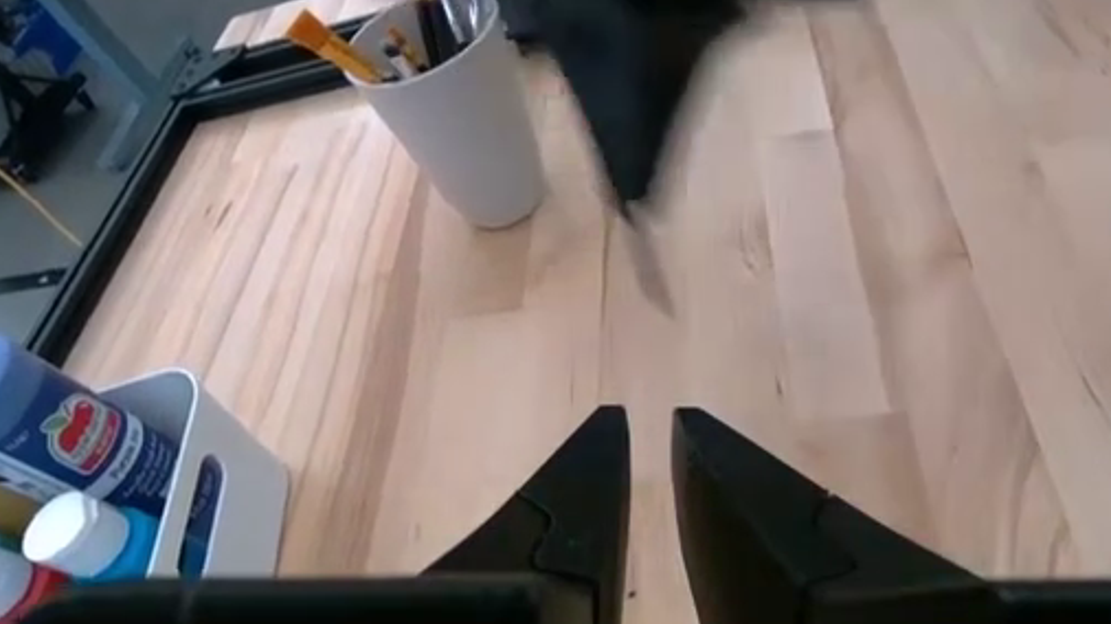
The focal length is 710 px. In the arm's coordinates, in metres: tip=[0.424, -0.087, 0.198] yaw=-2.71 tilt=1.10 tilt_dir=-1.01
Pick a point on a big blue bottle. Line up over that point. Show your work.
Big blue bottle: pixel (16, 438)
Where the gripper would land: below the picture
Error right in the picture ≈ -0.258 m
Error up in the picture ≈ 0.089 m
Picture right, in the arm's axes = (cos(yaw), sin(yaw)) = (cos(-2.71), sin(-2.71)) = (-0.908, -0.418)
Picture up, in the arm's axes = (-sin(yaw), cos(yaw)) = (0.418, -0.908)
Move = error right × picture right + error up × picture up = -0.258 × (-0.908, -0.418) + 0.089 × (0.418, -0.908) = (0.271, 0.027) m
Goal = tip + move = (0.424, -0.087) + (0.271, 0.027) = (0.695, -0.060) m
Length of the move = √(0.271² + 0.027²) = 0.272 m
Already lined up (within 0.02 m)? 0.272 ≥ 0.02, so no
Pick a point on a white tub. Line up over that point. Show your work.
White tub: pixel (209, 495)
Where the gripper would land: below the picture
Error right in the picture ≈ -0.216 m
Error up in the picture ≈ 0.090 m
Picture right, in the arm's axes = (cos(yaw), sin(yaw)) = (cos(-2.71), sin(-2.71)) = (-0.908, -0.418)
Picture up, in the arm's axes = (-sin(yaw), cos(yaw)) = (0.418, -0.908)
Move = error right × picture right + error up × picture up = -0.216 × (-0.908, -0.418) + 0.090 × (0.418, -0.908) = (0.234, 0.009) m
Goal = tip + move = (0.424, -0.087) + (0.234, 0.009) = (0.658, -0.078) m
Length of the move = √(0.234² + 0.009²) = 0.234 m
Already lined up (within 0.02 m)? 0.234 ≥ 0.02, so no
